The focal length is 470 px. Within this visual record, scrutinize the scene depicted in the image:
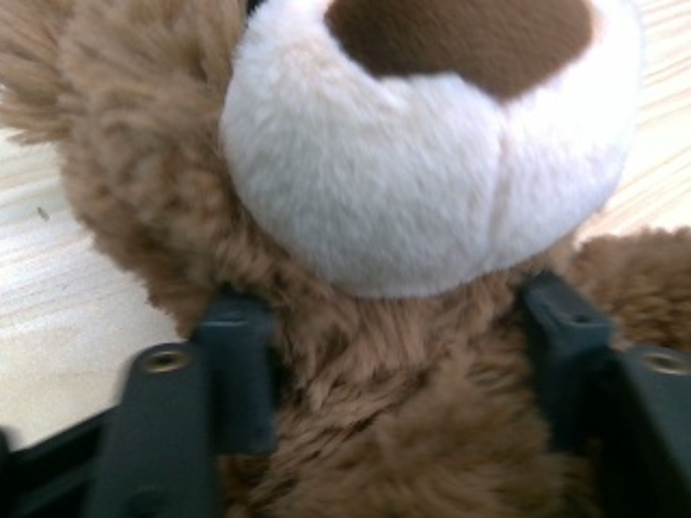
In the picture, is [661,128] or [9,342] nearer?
[9,342]

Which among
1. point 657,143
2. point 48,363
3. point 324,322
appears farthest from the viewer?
point 657,143

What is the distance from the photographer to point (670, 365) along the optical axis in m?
0.070

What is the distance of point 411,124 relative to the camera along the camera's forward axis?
0.220 feet

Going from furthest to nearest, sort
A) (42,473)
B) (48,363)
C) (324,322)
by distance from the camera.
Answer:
(48,363) > (324,322) > (42,473)

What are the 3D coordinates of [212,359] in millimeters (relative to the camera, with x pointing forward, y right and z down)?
(76, -21, 16)

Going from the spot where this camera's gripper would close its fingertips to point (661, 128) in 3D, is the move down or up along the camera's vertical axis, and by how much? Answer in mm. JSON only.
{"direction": "up", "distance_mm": 73}

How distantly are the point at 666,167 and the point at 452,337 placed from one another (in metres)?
0.200

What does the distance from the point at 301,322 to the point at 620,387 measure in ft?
0.168

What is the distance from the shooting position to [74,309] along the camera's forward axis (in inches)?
6.24

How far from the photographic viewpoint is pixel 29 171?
170 mm

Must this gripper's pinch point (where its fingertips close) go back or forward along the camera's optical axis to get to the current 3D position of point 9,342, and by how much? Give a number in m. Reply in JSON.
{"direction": "forward", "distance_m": 0.038}

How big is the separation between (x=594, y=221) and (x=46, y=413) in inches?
8.86

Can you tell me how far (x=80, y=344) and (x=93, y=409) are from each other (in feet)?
0.072

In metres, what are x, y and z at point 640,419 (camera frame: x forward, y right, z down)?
(0.061, 0.039, 0.021)

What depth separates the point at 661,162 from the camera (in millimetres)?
226

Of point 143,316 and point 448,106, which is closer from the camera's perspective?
point 448,106

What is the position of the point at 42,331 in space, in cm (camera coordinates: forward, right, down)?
(15.5, -10.1, 2.4)

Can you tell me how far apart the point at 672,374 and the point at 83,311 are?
165 mm

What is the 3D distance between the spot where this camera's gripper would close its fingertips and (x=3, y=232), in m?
0.139

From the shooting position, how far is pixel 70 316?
15.8 centimetres

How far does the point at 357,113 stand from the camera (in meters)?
0.067

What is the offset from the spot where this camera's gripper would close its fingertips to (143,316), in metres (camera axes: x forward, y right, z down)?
(0.049, -0.079, 0.012)

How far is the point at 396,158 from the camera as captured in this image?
6.8 centimetres

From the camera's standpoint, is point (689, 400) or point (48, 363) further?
point (48, 363)

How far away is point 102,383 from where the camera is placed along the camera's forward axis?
6.04 inches
